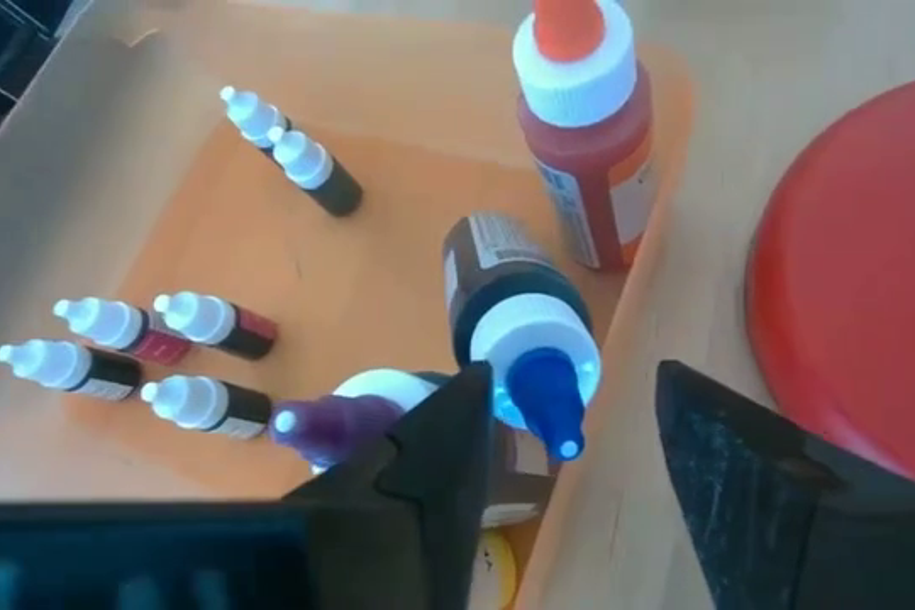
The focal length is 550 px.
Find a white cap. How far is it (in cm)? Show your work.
Position in the image: (576, 92)
Edges: (519, 78), (635, 54)
Apparent size = √((635 − 519)² + (78 − 54)²) = 118 px
True size ≈ 2.6 cm
Depth = focal length × true size ÷ apparent size = 550 × 2.6 ÷ 118 = 12.1 cm
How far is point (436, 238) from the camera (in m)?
0.23
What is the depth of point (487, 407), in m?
0.09
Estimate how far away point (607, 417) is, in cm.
18.7
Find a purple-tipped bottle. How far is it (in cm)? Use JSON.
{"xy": [324, 426], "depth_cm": 7.9}
